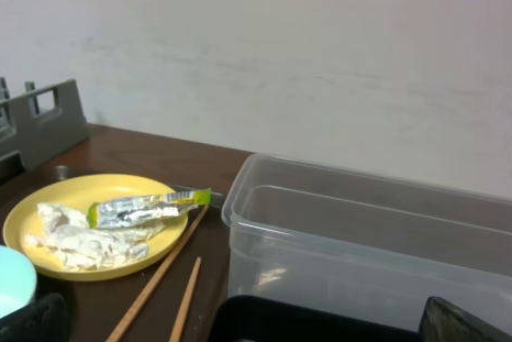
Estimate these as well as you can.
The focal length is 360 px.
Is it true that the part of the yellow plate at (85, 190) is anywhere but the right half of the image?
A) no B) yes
B
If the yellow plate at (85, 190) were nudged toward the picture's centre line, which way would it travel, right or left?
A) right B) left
A
